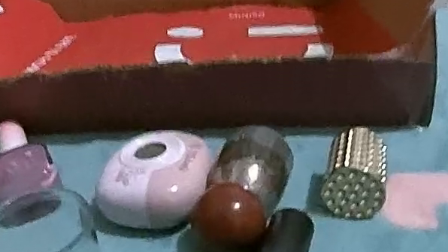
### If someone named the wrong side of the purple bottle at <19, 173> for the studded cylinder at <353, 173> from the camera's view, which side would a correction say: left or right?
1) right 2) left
1)

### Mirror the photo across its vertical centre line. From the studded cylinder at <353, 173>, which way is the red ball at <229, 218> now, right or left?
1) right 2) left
1)

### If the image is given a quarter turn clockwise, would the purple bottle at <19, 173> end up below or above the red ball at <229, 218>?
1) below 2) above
2)

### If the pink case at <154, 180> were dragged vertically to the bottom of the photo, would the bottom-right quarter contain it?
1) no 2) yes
1)

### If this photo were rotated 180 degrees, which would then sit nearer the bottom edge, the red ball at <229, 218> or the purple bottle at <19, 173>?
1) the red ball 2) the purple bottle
2)

